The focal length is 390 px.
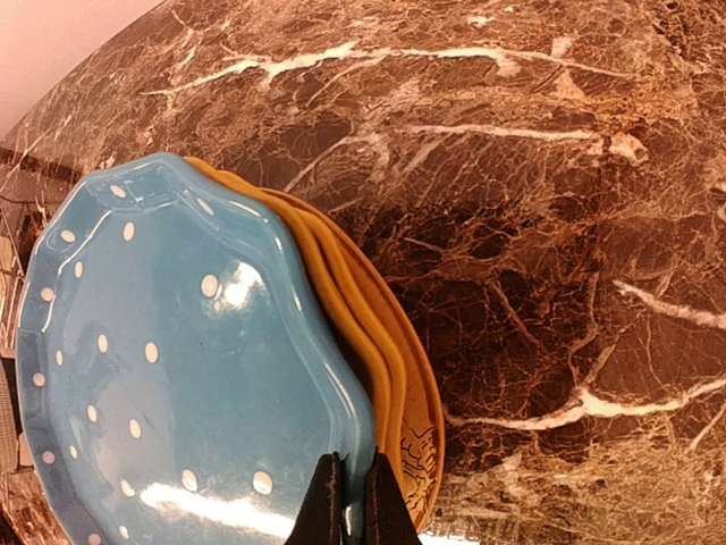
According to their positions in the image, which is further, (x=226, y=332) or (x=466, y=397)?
(x=466, y=397)

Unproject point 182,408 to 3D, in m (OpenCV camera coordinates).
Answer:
(-0.058, 0.046, 0.118)

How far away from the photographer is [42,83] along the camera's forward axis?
0.41 metres

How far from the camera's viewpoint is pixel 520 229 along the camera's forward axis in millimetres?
142

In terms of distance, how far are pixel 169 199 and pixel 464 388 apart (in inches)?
5.08

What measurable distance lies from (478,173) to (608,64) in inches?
3.26

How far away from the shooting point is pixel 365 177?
172 millimetres

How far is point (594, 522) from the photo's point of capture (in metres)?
0.11

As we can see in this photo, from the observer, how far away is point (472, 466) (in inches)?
5.46

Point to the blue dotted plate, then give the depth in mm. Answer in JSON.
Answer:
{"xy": [170, 363], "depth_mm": 121}

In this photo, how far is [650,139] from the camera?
0.395 feet

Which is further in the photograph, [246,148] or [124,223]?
[246,148]

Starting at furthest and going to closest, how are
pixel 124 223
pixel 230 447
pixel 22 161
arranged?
pixel 22 161, pixel 124 223, pixel 230 447

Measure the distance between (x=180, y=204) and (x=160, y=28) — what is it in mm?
278

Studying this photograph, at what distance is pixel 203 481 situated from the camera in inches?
4.49

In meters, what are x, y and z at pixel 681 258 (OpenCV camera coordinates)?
(0.127, -0.006, 0.113)

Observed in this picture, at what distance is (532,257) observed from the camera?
0.455 ft

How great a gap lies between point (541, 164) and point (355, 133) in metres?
0.09
